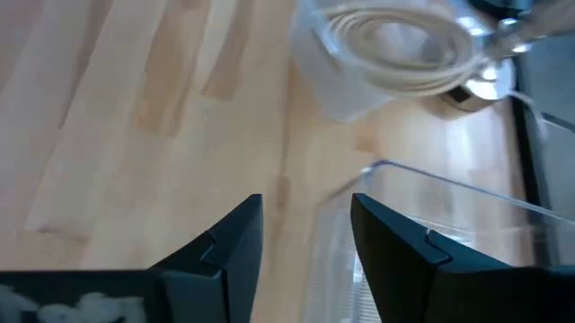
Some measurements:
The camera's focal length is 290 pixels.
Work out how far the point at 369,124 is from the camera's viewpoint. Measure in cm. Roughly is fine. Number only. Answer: 33
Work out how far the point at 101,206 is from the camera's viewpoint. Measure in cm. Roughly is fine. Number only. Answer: 23
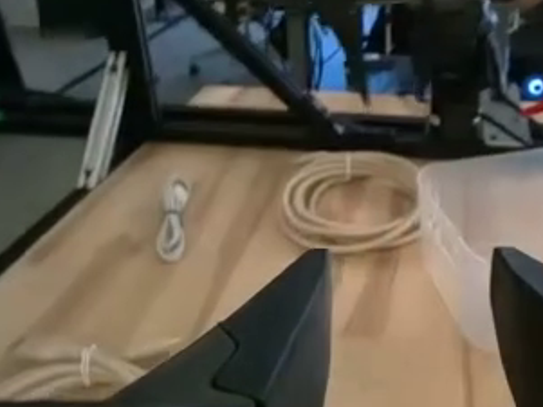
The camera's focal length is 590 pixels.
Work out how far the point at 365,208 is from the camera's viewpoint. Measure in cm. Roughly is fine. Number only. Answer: 56
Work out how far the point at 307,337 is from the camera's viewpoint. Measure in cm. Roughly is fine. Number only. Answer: 8
